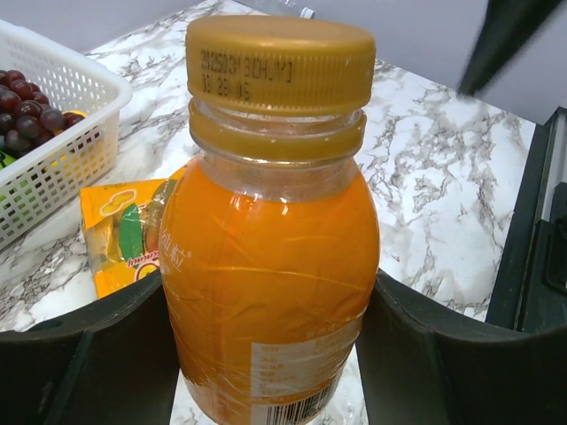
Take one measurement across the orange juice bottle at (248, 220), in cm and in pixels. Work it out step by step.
True size ≈ 5.5 cm
Endpoints: (162, 220), (376, 220)
Size in pixels = 376 − 162 = 214 px
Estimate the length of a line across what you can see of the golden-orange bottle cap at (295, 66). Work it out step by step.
True size ≈ 3.6 cm
Endpoints: (187, 59), (372, 72)
Size in pixels = √((372 − 187)² + (72 − 59)²) = 185 px
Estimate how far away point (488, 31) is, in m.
0.11
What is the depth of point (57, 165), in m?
0.33
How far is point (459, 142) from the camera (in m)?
0.54
